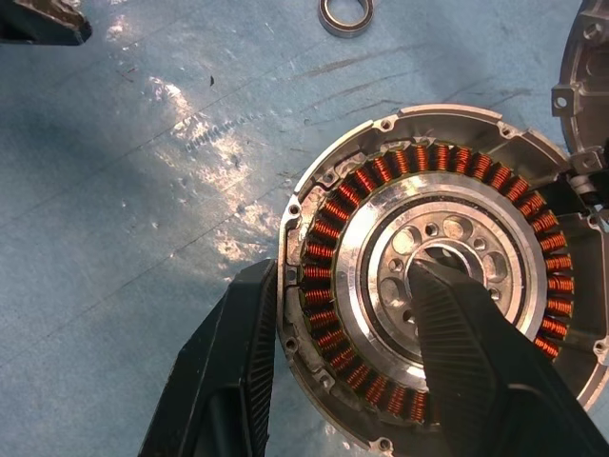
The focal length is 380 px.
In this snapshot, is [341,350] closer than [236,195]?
Yes

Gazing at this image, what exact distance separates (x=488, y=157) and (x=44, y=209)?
138 millimetres

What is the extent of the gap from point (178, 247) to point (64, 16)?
0.233 ft

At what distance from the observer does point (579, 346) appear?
0.340ft

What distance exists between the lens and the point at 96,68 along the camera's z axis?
126mm

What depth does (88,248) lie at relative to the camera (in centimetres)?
12.1

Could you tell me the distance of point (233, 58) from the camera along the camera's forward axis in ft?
0.433

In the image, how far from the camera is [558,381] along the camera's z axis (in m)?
0.058

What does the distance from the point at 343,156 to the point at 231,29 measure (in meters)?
0.072

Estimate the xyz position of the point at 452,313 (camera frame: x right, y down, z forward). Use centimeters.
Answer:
(2.9, 1.6, 7.2)

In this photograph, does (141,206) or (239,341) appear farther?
(141,206)

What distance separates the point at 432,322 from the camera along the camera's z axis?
0.267 ft

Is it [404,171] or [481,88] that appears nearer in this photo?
[404,171]

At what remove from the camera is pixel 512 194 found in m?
0.109

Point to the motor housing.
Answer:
(392, 249)

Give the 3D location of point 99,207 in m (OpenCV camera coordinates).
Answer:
(-0.067, -0.008, 0.122)

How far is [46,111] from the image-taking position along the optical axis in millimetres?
123

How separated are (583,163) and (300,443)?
0.117 m
